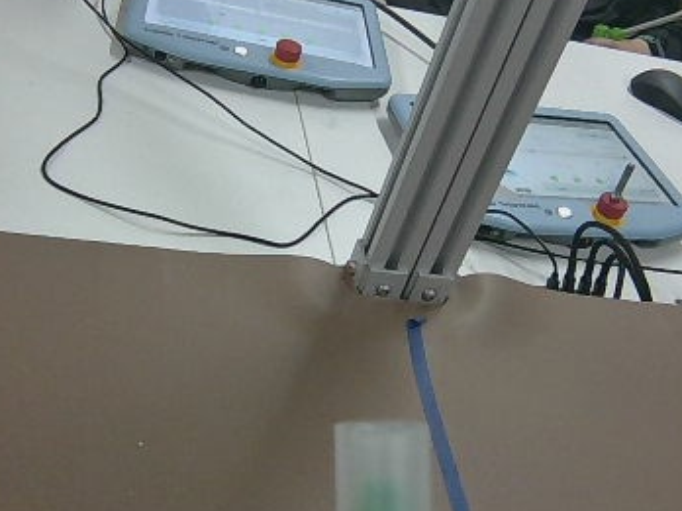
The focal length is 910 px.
At what distance from the camera does the spot at (375, 273) appear? No need to be exact.
It's about 584 millimeters away.
At what distance from the camera does the spot at (98, 185) appear? No need to be exact.
It's about 784 millimeters away.
At what distance from the camera does the spot at (18, 257) appear? No need to be exact.
It's about 541 millimeters away.
